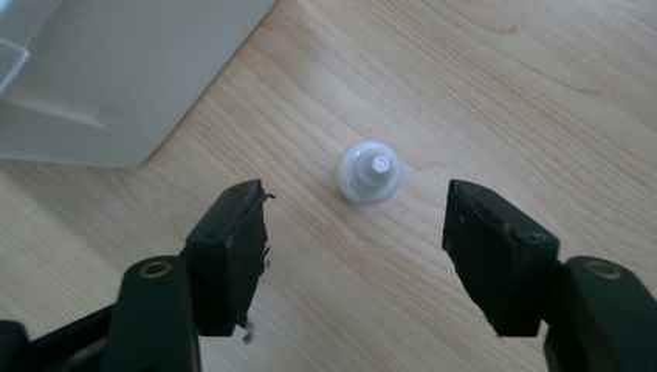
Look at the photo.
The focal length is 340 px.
In this image, the depth of the spot at pixel (234, 86) is roughly 206 millimetres.
Taking depth into account, the spot at pixel (510, 324) and the spot at pixel (433, 61) are 172 millimetres apart.
As for the spot at pixel (433, 61) and the spot at pixel (510, 324), the farther away is the spot at pixel (433, 61).
